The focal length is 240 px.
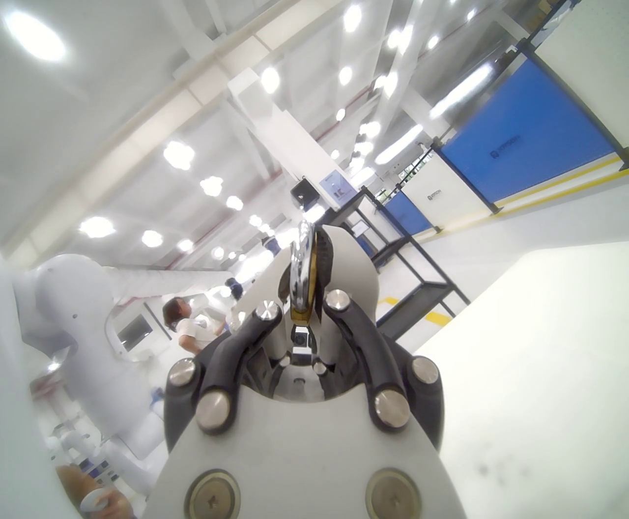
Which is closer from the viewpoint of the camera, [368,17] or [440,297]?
[440,297]

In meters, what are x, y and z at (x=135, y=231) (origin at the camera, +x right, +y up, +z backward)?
(-2.767, 0.294, -3.652)

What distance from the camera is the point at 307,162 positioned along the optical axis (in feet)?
9.444

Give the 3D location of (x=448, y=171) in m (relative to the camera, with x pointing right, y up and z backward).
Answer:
(1.738, 0.996, -2.914)

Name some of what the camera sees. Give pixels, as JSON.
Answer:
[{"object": "lock", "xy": [300, 276]}]

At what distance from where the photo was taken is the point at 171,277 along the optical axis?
4816mm

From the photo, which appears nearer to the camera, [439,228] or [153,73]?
[153,73]

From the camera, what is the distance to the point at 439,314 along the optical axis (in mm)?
1902

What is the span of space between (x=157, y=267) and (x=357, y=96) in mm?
5152

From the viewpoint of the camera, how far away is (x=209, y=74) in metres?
2.441

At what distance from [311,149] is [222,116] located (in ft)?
4.274

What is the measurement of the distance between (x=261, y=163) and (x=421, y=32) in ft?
10.610

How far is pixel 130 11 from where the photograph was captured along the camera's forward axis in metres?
1.735

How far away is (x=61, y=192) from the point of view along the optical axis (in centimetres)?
242.7

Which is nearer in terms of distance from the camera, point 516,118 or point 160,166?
point 516,118

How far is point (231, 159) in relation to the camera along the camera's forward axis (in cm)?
382.6

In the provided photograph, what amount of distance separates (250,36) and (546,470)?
351.3 cm

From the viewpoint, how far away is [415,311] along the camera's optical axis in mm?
1234
